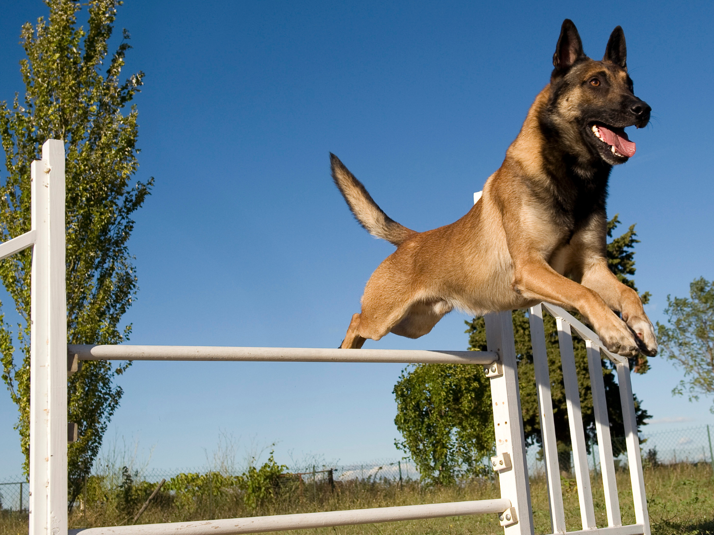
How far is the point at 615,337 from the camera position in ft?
9.56

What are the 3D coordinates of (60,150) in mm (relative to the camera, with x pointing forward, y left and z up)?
(2731, 1187, 471)

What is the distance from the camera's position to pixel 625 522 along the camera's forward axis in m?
6.97

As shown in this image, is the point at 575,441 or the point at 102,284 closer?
the point at 575,441

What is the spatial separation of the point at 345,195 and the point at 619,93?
244cm

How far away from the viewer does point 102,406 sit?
12745 millimetres

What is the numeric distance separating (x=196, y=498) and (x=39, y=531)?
30.0 feet

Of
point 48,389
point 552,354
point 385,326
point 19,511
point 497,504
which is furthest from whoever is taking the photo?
point 552,354

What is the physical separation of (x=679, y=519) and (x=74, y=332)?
34.3 ft

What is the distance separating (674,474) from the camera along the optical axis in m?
13.7

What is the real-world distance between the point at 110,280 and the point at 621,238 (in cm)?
1495

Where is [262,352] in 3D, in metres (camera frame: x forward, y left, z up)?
(2.92, 0.41, -0.37)

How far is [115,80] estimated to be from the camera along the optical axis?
1415cm

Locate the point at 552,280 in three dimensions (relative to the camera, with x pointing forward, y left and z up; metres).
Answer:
(3.28, -0.98, -0.07)

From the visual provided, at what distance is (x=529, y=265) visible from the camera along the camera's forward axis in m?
3.46

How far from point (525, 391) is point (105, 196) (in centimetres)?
1155

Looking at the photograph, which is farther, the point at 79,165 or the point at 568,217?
the point at 79,165

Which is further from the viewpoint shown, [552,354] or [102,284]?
[552,354]

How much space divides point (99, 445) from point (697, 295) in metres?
26.4

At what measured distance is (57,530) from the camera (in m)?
2.41

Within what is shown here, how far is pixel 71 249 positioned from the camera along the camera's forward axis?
12517 mm

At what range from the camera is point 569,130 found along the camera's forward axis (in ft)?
12.2

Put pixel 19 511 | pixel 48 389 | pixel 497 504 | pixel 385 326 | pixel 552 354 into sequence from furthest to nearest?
pixel 552 354 > pixel 19 511 > pixel 385 326 > pixel 497 504 > pixel 48 389
